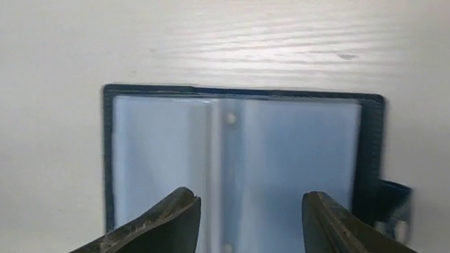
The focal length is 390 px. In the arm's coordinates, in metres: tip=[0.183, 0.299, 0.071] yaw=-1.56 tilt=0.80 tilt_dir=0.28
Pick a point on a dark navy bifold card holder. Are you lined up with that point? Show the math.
Dark navy bifold card holder: at (257, 147)
Where the gripper would land if lowered straight down: (278, 176)
Offset right in the picture ≈ -0.012 m
Offset up in the picture ≈ 0.015 m
Picture right, in the arm's axes = (cos(yaw), sin(yaw)) = (cos(-1.56), sin(-1.56)) = (0.011, -1.000)
Picture up, in the arm's axes = (-sin(yaw), cos(yaw)) = (1.000, 0.011)
Move = offset right × picture right + offset up × picture up = -0.012 × (0.011, -1.000) + 0.015 × (1.000, 0.011) = (0.015, 0.012) m
Target = tip + move = (0.183, 0.299) + (0.015, 0.012) = (0.198, 0.311) m
Distance to move = √(0.015² + 0.012²) = 0.019 m
Lined up (within 0.02 m)? 0.019 < 0.02, so yes
